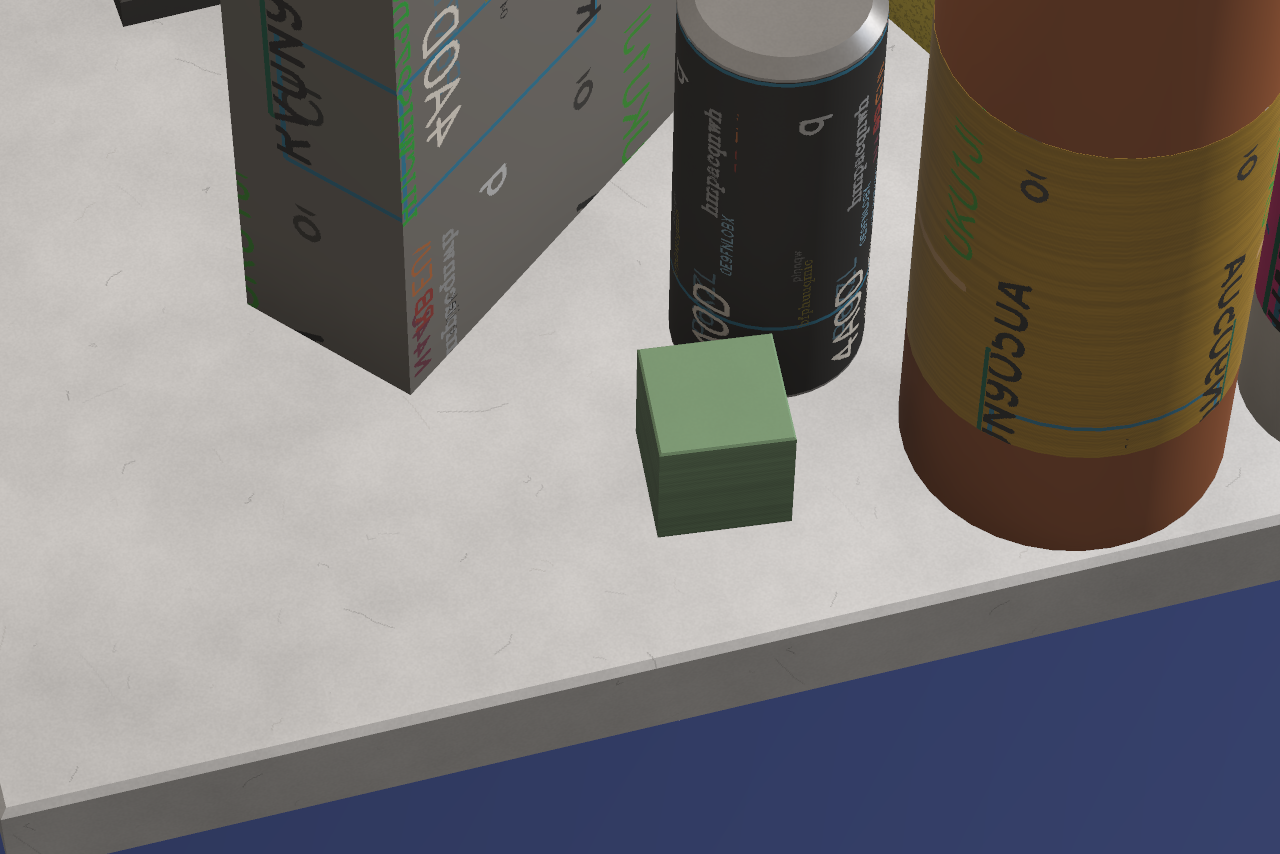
viewer distance to the can seen at (x=776, y=176) (inches) ... 45
the surface at (x=1231, y=355) / the surface at (x=817, y=602) distance (inches) ... 5
the can seen at (x=776, y=176) → the surface at (x=931, y=726) length (inches) ... 31
viewer distance to the surface at (x=931, y=726) (inches) ... 75
the surface at (x=817, y=602) z distance from camera (inches) ... 46
range the surface at (x=317, y=130) to the cube seen at (x=715, y=435) (inches) ... 5
the surface at (x=338, y=235) to the surface at (x=920, y=114) dist (inches) ... 7
